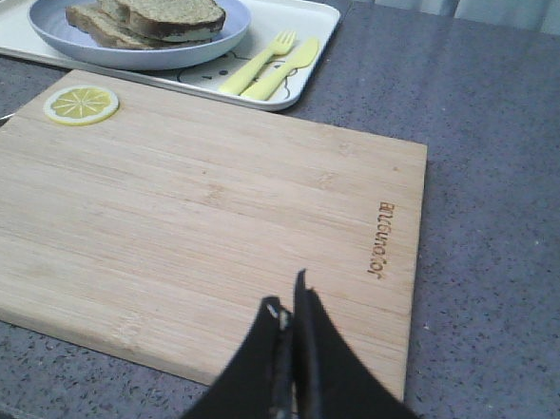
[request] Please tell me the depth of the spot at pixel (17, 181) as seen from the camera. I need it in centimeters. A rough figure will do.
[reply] 32 cm.
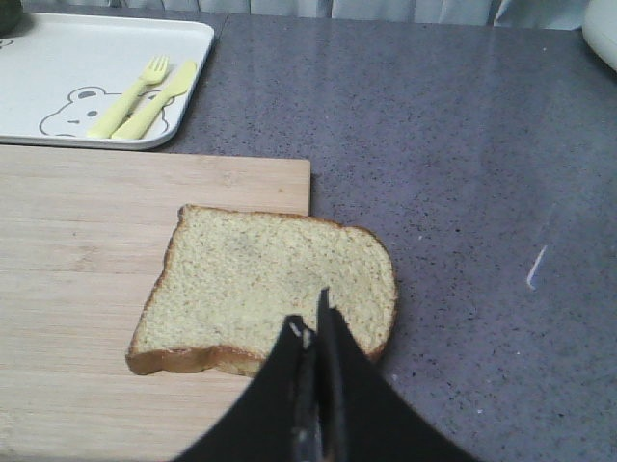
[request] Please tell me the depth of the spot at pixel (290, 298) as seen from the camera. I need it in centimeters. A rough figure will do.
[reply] 27 cm.
